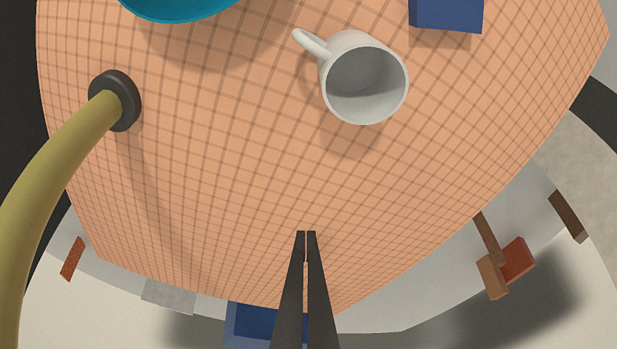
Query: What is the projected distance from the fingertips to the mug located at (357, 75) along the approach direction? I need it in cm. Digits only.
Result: 18.6
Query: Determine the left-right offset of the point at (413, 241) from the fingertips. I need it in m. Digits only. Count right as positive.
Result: 0.232
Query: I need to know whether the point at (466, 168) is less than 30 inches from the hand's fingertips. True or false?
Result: true
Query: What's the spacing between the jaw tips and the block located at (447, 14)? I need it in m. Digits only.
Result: 0.251
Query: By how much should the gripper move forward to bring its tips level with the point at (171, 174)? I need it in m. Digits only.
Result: 0.180
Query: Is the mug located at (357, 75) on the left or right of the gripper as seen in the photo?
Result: right
